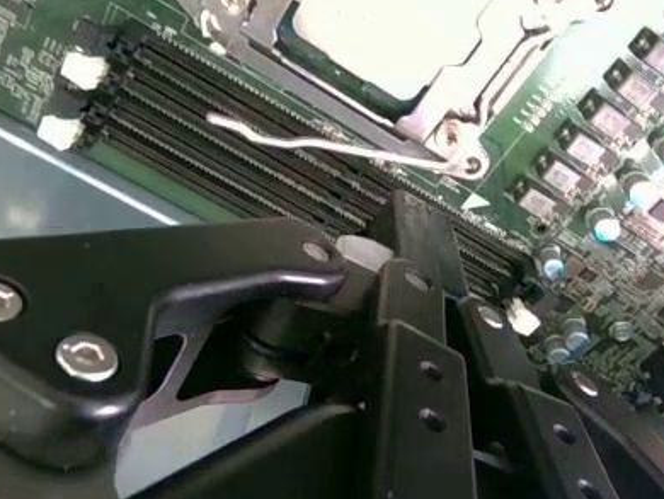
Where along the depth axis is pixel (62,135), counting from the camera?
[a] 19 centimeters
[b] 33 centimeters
[a]
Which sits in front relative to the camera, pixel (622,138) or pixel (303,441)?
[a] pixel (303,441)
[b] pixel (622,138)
[a]
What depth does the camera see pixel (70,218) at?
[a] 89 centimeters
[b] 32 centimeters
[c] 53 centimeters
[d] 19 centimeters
[d]
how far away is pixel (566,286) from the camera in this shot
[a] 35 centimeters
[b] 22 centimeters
[b]
